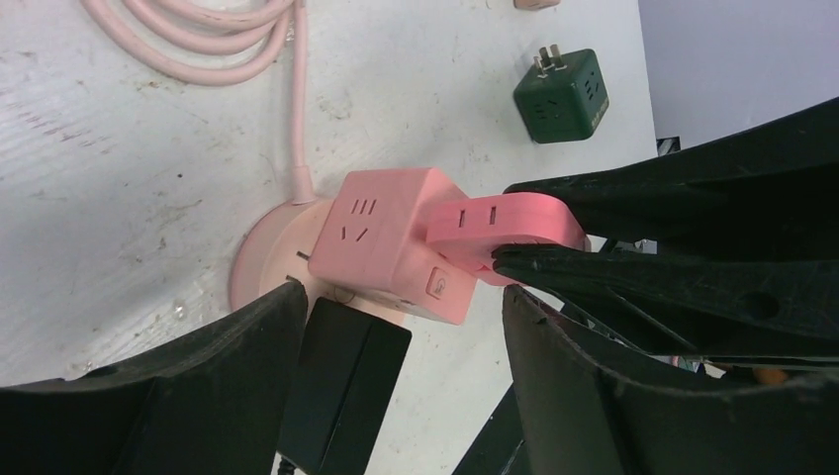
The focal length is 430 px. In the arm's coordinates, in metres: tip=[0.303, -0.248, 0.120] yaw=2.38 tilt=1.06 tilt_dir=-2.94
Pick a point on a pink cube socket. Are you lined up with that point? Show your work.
Pink cube socket: at (382, 237)
Going straight down, the gripper lands at: (289, 266)
Error right in the picture ≈ 0.018 m
Error up in the picture ≈ 0.016 m
Picture right, in the arm's axes = (cos(yaw), sin(yaw)) = (cos(2.38), sin(2.38)) = (-0.724, 0.690)
Picture up, in the arm's axes = (-sin(yaw), cos(yaw)) = (-0.690, -0.724)
Move = error right × picture right + error up × picture up = 0.018 × (-0.724, 0.690) + 0.016 × (-0.690, -0.724) = (-0.024, 0.001) m
Target = tip + move = (0.303, -0.248) + (-0.024, 0.001) = (0.279, -0.247) m
Distance to move = √((-0.024)² + 0.001²) = 0.024 m
Lined up (within 0.02 m)? 0.024 ≥ 0.02, so no
